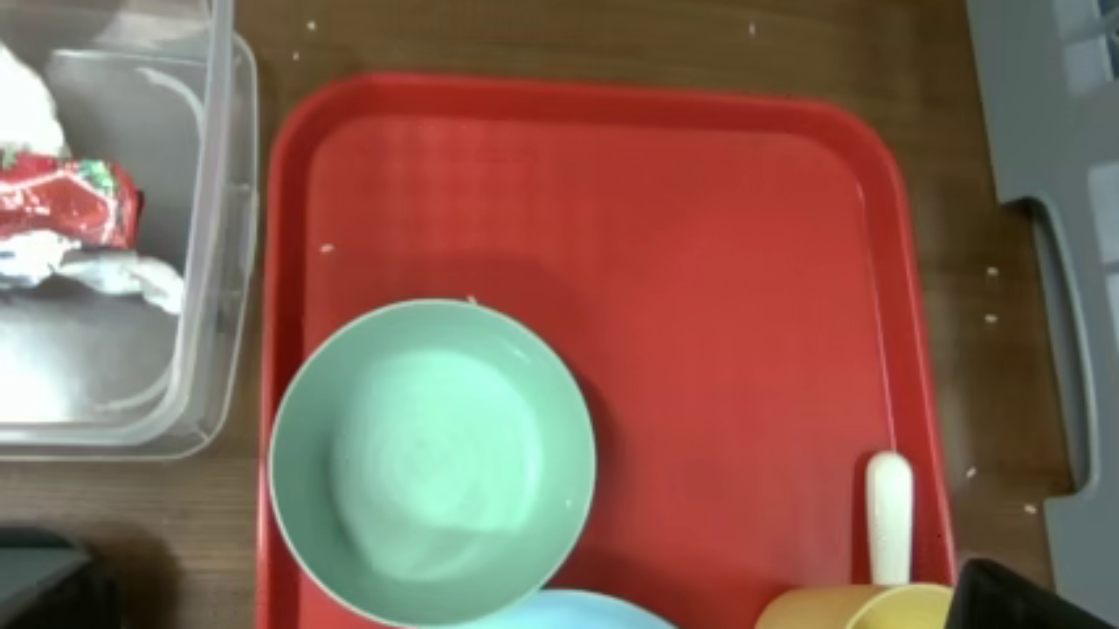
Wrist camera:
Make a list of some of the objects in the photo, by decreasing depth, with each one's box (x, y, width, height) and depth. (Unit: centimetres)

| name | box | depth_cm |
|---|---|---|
| white handle utensil | [865, 451, 50, 136] | 38.6 |
| green bowl | [267, 301, 328, 328] | 35.2 |

